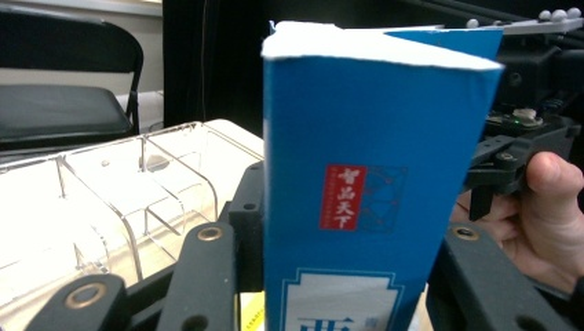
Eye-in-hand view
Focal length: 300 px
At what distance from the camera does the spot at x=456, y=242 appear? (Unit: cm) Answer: Roughly 6.9cm
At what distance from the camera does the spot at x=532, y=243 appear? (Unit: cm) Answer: Roughly 21.1cm
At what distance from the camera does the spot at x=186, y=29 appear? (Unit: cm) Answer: Roughly 142.4cm
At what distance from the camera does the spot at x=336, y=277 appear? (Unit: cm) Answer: Roughly 6.8cm
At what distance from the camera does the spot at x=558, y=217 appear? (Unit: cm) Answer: Roughly 18.6cm
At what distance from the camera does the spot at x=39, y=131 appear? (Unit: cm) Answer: Roughly 89.8cm
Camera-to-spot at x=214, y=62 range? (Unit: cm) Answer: Roughly 156.2cm
